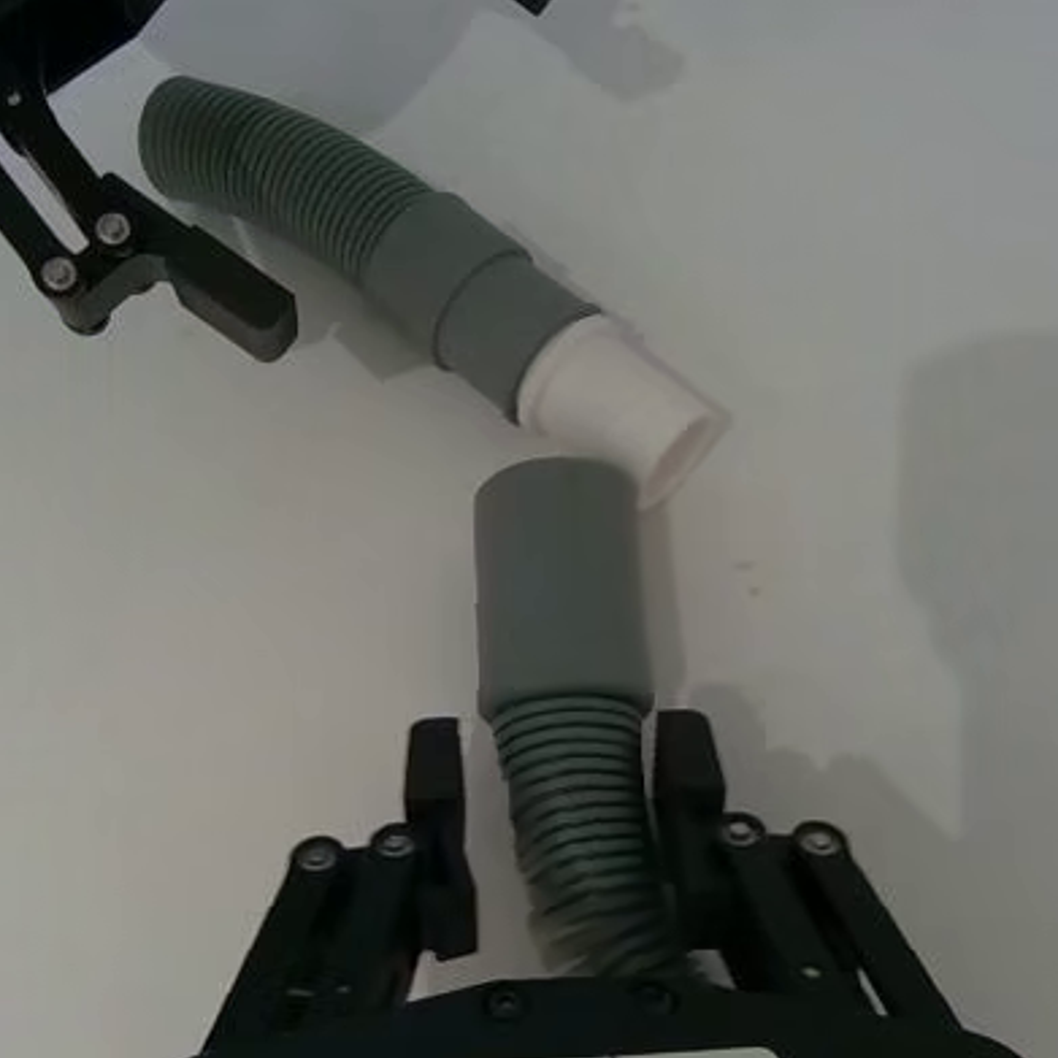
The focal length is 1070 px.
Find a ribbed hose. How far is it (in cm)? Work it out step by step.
Location: (239, 152)
Edge pixels: (253, 223), (302, 117)
Size in the image = √((302 - 253)² + (223 - 117)²) = 117 px
Actual size ≈ 1.9 cm
Depth = focal length · actual size / size in the image = 1070 · 1.9 / 117 = 17.4 cm
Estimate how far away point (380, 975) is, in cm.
13.6
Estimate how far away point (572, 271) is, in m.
0.189
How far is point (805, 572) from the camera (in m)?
0.162
